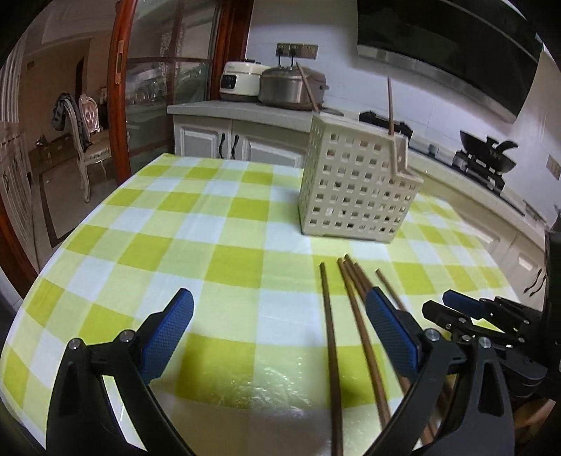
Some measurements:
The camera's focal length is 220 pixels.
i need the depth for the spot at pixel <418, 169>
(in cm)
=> ~49.6 centimetres
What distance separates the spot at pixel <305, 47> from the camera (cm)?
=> ~89.7 centimetres
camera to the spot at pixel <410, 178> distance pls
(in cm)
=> ~22.5 centimetres
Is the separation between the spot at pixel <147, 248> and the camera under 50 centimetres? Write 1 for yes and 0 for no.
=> 1
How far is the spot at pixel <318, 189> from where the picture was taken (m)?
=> ~0.240 metres
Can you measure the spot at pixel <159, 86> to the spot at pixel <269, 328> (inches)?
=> ~49.3 inches
